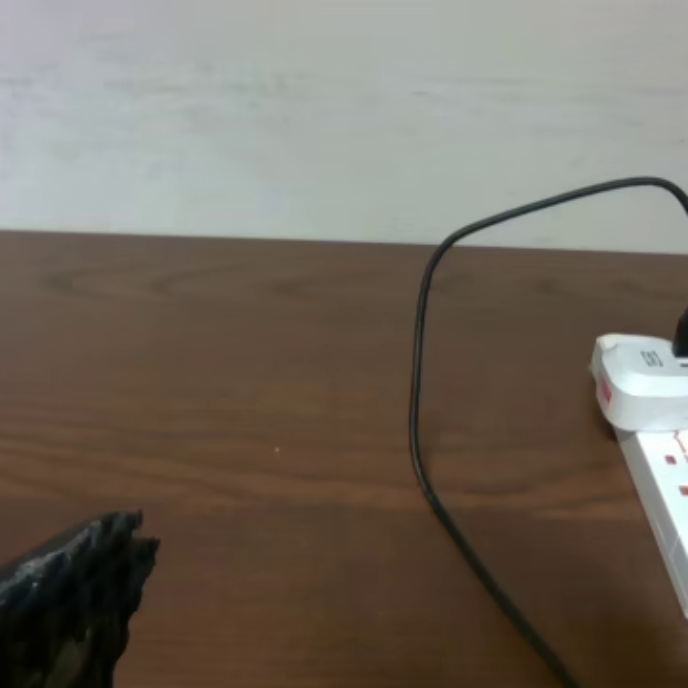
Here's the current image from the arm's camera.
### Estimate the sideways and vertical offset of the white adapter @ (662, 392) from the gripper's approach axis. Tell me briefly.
Move the gripper 4.8 inches right and 3.7 inches down.

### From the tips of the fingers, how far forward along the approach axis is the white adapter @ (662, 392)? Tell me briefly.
Looks like 8.7 inches.

